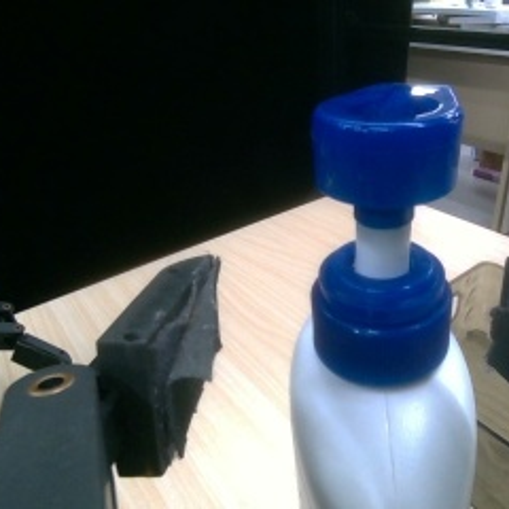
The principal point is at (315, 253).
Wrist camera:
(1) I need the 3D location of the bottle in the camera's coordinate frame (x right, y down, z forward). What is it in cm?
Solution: [1.6, 3.4, 11.0]
